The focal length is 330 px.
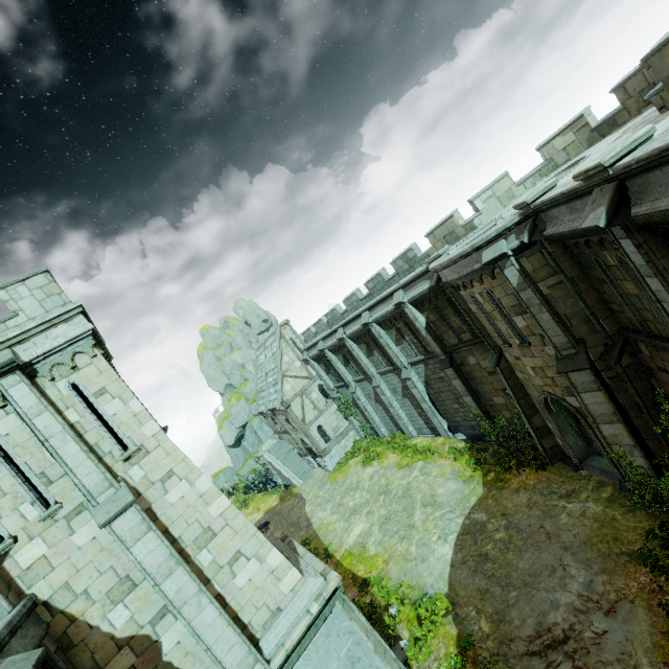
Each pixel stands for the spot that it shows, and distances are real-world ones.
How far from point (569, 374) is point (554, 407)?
3.27 m

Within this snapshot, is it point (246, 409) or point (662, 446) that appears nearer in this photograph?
point (662, 446)

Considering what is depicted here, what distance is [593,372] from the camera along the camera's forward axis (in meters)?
10.4

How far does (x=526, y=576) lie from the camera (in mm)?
11609

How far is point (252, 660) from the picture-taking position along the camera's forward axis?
8.20m

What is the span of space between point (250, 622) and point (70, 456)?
6.31 m

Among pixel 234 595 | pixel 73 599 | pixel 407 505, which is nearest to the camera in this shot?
pixel 73 599

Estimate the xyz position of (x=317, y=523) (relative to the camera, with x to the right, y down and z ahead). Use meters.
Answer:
(-1.24, 13.62, 24.14)

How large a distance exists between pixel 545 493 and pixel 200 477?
13678mm

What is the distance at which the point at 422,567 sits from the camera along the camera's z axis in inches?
571

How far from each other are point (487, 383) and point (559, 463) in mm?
4757

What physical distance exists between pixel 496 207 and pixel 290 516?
27.0 metres

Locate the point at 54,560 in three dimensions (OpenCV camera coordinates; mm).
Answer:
(-6524, 5280, 7805)

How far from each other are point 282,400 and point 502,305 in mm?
21872

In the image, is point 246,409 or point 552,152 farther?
point 246,409

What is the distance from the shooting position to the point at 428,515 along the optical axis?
54.7 ft

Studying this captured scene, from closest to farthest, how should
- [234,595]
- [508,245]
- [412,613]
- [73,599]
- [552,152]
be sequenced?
[73,599], [234,595], [508,245], [412,613], [552,152]

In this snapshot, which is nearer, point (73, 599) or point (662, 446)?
point (73, 599)

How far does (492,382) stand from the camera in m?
17.7

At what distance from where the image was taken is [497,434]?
18375 millimetres

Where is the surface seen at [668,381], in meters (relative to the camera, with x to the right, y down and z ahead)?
(9.10, 1.27, 9.12)

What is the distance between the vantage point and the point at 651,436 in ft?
34.7

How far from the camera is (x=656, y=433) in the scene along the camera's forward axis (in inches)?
400
